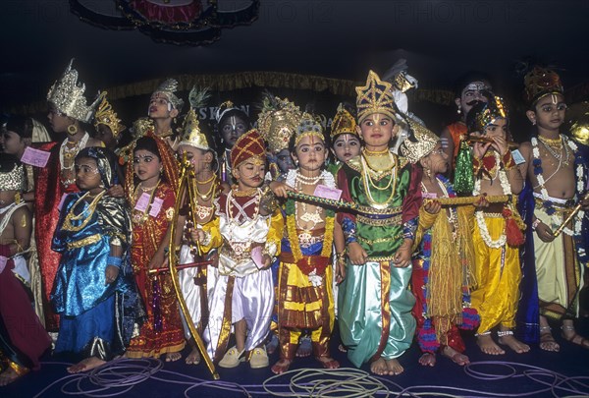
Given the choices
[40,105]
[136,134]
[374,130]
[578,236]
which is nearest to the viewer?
[374,130]

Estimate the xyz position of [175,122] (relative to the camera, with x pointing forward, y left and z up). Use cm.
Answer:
(461, 120, 77)

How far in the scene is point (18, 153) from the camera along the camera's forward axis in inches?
171

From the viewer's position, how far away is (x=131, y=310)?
3.65 metres

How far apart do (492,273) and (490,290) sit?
136 mm

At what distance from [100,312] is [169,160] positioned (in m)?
1.35

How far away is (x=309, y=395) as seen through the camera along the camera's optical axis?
9.77ft

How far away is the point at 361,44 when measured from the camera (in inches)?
269

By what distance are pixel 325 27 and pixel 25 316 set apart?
4.85 m

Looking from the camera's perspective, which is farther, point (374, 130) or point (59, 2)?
point (59, 2)

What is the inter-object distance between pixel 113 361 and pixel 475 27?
18.6ft

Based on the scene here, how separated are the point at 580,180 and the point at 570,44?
134 inches

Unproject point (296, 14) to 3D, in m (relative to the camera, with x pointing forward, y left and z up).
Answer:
(5.75, -0.03, 2.32)

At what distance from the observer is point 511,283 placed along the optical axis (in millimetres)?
3729

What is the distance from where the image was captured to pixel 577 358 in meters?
3.60

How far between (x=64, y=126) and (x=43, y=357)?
6.63ft

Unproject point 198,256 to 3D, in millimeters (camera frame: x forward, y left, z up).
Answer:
(3250, 679, -411)

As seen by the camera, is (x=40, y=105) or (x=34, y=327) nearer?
(x=34, y=327)

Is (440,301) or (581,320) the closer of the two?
(440,301)

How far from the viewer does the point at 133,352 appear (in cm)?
370

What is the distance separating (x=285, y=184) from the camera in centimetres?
346

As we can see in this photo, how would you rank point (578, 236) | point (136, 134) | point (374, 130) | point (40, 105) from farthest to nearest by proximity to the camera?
point (40, 105) → point (136, 134) → point (578, 236) → point (374, 130)

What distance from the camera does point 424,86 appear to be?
8.23 meters
